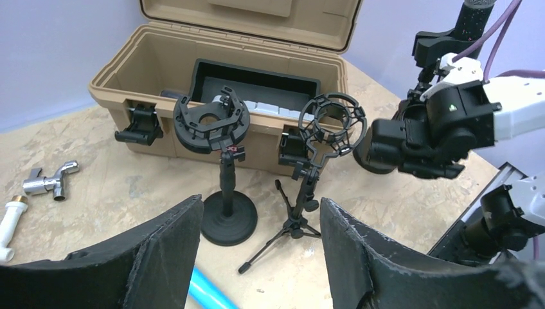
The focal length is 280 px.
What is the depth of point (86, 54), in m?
0.595
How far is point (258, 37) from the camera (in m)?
0.597
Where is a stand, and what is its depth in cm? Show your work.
Location: (229, 215)
Endpoints: (208, 104), (239, 243)
Size in the image = √((239 − 208)² + (243 − 104)²) = 142 px
True size ≈ 24.4 cm
Depth = focal length × true size / size in the image = 280 × 24.4 / 142 = 48.1 cm
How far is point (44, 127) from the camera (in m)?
0.591
